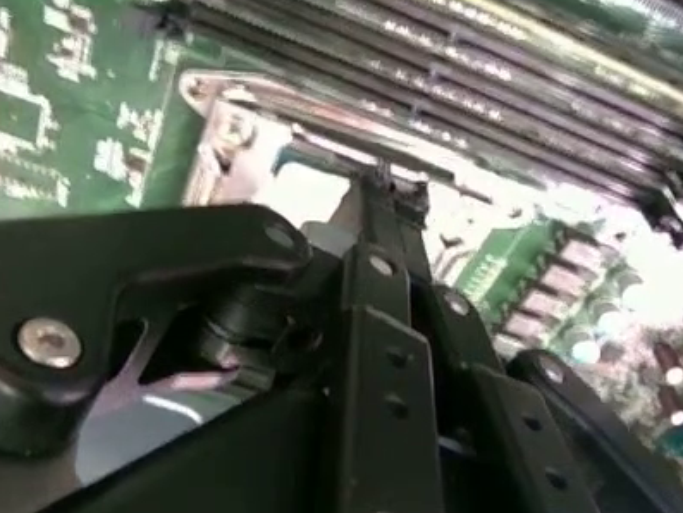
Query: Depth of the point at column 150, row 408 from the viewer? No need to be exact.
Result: roughly 245 millimeters
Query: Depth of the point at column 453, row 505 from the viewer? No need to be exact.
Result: roughly 82 millimeters
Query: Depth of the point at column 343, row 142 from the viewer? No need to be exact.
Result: roughly 184 millimeters
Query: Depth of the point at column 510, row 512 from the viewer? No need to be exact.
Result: roughly 79 millimeters
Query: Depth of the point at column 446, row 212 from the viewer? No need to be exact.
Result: roughly 194 millimeters
